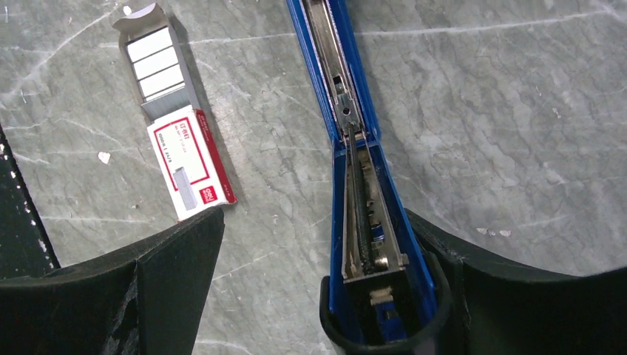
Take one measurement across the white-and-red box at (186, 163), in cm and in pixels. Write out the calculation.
Physical size ≈ 3.8 cm
Endpoints: (162, 172), (217, 152)
Size in pixels = √((217 − 162)² + (172 − 152)²) = 59 px
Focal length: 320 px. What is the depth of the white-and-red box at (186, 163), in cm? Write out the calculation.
Distance from the camera = focal length × physical size ÷ size in pixels = 320 × 3.8 ÷ 59 = 20.6 cm
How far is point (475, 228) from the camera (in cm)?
20.6
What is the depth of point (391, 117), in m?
0.208
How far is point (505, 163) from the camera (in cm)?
20.1
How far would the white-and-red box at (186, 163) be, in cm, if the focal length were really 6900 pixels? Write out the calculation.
Distance from the camera = focal length × physical size ÷ size in pixels = 6900 × 3.8 ÷ 59 = 444.4 cm
